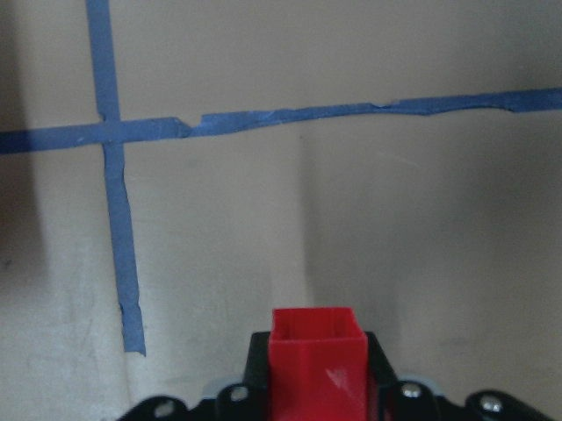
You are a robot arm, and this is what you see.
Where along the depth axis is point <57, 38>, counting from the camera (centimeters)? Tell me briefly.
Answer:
The depth of point <57, 38> is 18.1 cm.
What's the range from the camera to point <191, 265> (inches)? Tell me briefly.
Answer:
Point <191, 265> has a depth from the camera of 7.5 in.
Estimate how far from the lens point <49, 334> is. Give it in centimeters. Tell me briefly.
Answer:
Point <49, 334> lies at roughly 19.3 cm from the camera.
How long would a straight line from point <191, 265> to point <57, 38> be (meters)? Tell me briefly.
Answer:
Taking depth into account, point <191, 265> and point <57, 38> are 0.119 m apart.
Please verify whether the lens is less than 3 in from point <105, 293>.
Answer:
no
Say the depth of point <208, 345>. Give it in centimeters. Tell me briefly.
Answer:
Seen from the camera, point <208, 345> lies at a depth of 19.4 cm.
